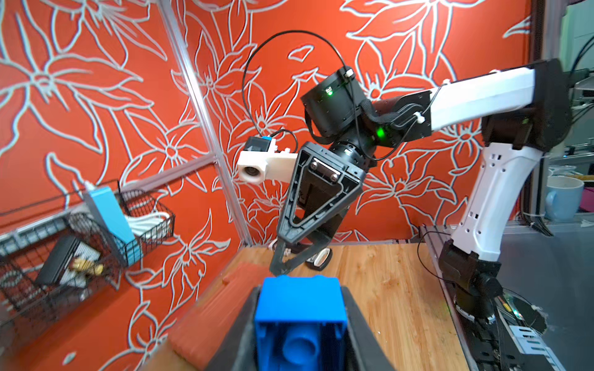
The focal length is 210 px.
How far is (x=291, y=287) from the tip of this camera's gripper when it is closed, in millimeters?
16

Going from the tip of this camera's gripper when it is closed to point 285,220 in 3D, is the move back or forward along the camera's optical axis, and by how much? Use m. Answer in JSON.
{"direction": "forward", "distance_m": 0.103}

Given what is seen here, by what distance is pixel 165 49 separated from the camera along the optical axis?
722 millimetres

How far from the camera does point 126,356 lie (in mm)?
523

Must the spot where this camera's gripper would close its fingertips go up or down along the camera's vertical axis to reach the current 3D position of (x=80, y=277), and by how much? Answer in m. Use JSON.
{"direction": "down", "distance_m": 0.102}

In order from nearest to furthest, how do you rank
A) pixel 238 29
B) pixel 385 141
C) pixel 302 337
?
1. pixel 302 337
2. pixel 385 141
3. pixel 238 29

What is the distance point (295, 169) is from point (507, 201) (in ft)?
1.29

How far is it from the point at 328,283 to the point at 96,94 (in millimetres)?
727

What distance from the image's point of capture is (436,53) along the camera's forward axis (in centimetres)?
56.8

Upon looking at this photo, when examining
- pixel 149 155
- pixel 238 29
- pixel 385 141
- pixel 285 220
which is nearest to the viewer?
pixel 285 220

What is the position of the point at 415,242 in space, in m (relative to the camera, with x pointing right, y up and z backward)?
(0.364, -0.187, -0.656)

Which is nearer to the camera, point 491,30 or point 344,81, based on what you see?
point 344,81

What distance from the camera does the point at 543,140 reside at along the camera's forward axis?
1.035ft

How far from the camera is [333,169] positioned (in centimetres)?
21.1

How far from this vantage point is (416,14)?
55.5 centimetres

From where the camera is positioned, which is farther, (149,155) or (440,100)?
(149,155)

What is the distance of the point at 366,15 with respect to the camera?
0.59 metres

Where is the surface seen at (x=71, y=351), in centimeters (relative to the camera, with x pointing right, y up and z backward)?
(-48.5, -34.0, -43.9)

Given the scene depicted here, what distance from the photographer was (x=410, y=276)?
0.55 meters

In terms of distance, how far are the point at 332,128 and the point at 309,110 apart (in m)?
0.04

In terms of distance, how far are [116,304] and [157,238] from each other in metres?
0.21

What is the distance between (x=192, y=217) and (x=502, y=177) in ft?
2.79

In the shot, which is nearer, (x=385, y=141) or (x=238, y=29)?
(x=385, y=141)

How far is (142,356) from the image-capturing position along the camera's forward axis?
55.1cm

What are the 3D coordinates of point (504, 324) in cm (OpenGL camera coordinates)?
(38.8, -25.9, -39.5)

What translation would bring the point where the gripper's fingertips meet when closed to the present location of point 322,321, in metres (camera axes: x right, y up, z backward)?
(0.007, 0.005, 0.024)

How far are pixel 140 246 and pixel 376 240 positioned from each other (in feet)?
2.40
